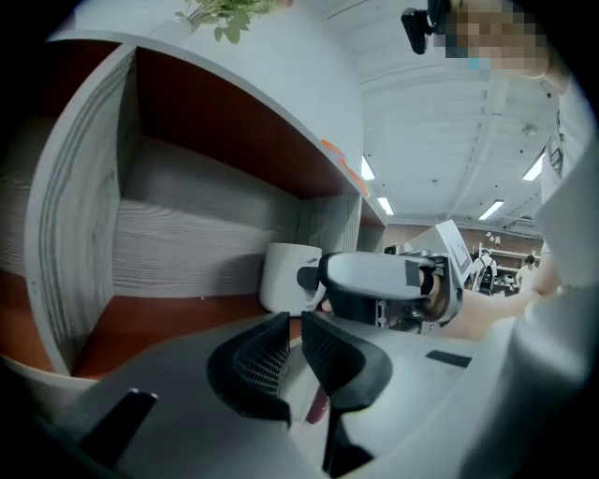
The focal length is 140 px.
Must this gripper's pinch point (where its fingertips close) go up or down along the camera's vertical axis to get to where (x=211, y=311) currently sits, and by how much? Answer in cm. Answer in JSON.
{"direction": "down", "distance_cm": 3.7}

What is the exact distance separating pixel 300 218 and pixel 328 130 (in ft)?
1.03

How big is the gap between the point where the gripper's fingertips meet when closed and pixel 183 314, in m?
0.15

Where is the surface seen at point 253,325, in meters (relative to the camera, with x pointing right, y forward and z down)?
(-0.032, 0.086, 0.058)

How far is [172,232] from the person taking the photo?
145 millimetres

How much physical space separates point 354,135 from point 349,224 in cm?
54.4

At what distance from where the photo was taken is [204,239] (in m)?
0.18

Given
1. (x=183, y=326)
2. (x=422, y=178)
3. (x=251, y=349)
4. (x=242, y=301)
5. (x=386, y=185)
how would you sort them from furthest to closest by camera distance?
(x=386, y=185) > (x=422, y=178) > (x=242, y=301) > (x=183, y=326) > (x=251, y=349)

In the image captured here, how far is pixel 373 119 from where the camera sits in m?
1.25

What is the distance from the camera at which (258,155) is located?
0.522 feet

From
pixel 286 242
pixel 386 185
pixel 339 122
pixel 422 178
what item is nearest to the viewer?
pixel 286 242

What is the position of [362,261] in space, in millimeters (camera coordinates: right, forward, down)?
(41, 88, 14)

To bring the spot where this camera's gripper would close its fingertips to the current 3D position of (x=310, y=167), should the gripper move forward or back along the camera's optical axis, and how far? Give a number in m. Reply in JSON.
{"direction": "forward", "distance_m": 0.064}

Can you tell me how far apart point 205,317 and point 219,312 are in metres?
0.02

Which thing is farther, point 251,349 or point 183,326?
point 183,326

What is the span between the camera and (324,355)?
0.08m

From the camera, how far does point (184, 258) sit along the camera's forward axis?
0.16 meters

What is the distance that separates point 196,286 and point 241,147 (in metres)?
0.20

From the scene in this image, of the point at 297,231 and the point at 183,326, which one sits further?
the point at 297,231

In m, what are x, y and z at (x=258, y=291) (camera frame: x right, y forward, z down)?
(-0.077, 0.250, 0.095)

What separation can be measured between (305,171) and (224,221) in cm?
13.9

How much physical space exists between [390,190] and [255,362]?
3656mm

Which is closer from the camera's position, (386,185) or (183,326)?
(183,326)

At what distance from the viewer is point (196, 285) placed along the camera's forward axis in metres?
0.17

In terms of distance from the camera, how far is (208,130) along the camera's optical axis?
0.11 meters

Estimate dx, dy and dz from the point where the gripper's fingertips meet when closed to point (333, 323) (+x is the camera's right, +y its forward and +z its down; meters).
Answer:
(0.015, -0.021, 0.004)

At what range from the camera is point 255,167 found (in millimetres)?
192
